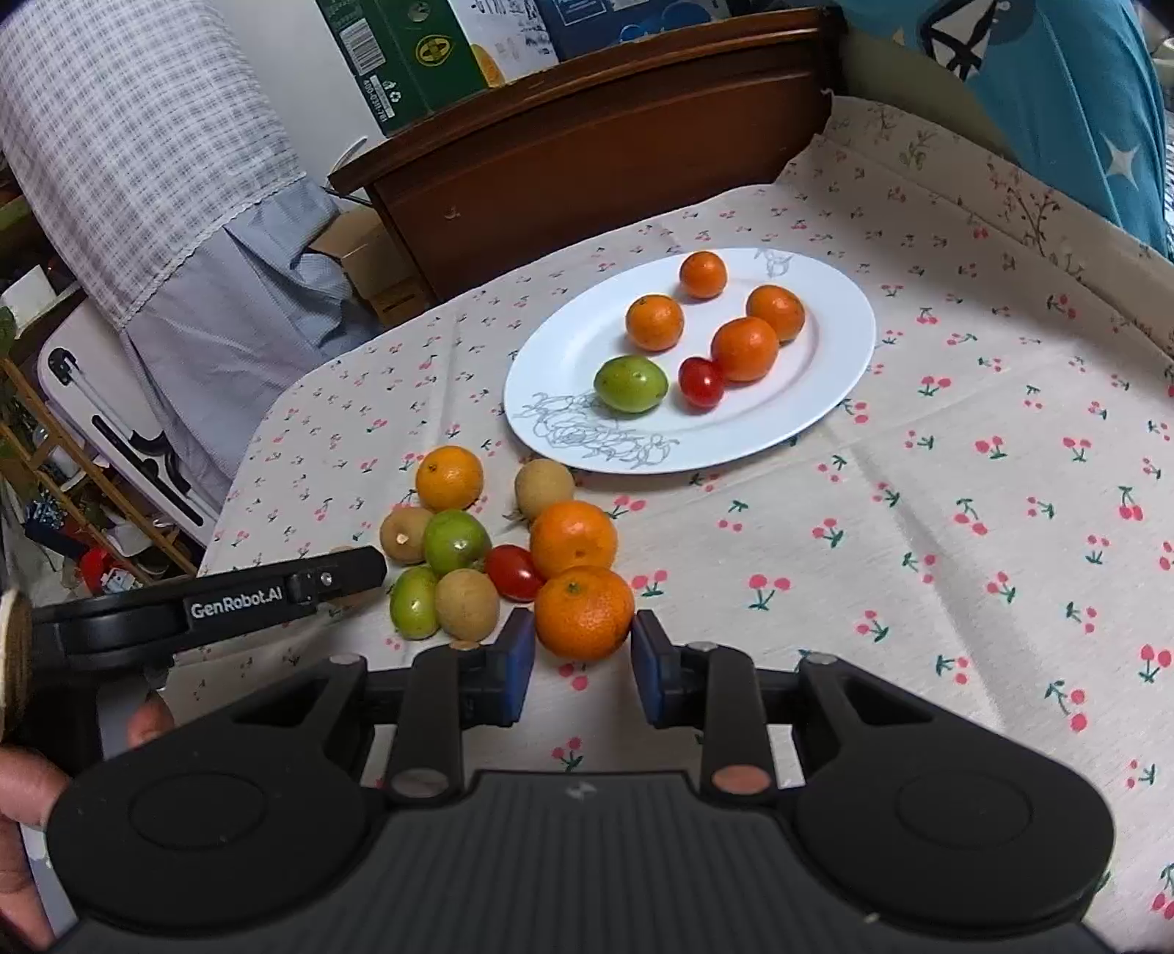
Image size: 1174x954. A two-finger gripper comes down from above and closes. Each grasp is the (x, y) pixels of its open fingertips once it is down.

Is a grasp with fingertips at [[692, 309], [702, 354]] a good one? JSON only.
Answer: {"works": false, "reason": "slips"}

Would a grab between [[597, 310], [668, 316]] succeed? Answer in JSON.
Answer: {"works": false, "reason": "misses"}

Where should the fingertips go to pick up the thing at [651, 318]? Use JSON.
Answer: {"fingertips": [[621, 334], [707, 341]]}

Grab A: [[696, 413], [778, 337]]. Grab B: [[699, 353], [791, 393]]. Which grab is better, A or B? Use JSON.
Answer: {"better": "B", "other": "blocked"}

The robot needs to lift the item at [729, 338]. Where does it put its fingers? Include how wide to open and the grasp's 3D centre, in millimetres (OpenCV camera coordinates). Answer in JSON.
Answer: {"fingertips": [[700, 349], [765, 411]], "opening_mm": 64, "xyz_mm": [71, -56, 251]}

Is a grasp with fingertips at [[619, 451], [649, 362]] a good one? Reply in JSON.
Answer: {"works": true}

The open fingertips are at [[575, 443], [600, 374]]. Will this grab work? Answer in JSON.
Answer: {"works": false, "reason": "slips"}

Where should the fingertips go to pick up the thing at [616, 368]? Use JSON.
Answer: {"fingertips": [[580, 417], [680, 371]]}

